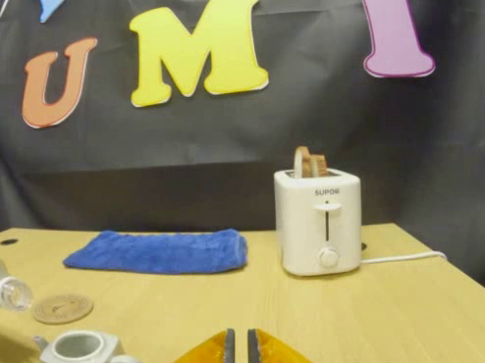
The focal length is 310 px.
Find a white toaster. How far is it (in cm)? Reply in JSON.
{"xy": [315, 199], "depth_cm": 43.2}
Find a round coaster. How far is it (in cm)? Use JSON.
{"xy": [62, 307], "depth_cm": 35.1}
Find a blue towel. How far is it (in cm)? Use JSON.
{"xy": [167, 253], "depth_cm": 55.1}
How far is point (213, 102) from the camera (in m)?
0.68
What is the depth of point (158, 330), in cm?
32.1
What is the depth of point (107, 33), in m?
0.73
